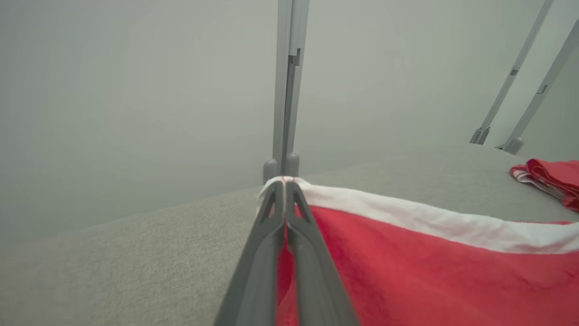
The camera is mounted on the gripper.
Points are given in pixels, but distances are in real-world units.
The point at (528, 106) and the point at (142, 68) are 1.348 meters apart.
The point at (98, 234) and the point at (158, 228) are 0.056 meters apart.
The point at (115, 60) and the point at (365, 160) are 0.712 meters apart.
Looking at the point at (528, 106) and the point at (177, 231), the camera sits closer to the point at (177, 231).
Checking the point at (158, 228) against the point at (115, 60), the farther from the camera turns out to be the point at (115, 60).
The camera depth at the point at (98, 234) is 0.210 meters.
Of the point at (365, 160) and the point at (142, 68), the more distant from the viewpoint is the point at (365, 160).
